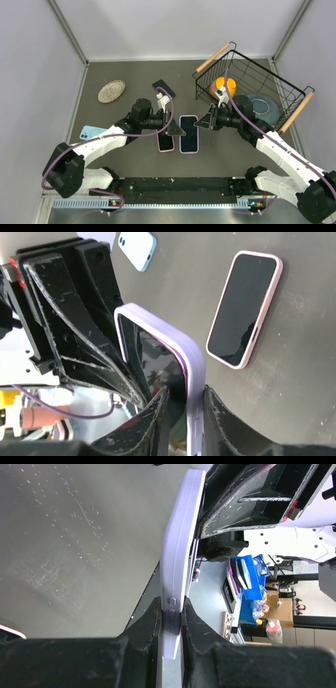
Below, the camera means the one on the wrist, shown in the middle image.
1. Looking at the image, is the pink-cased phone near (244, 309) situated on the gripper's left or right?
right
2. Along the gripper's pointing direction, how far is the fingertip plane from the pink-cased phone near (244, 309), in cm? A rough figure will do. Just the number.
18
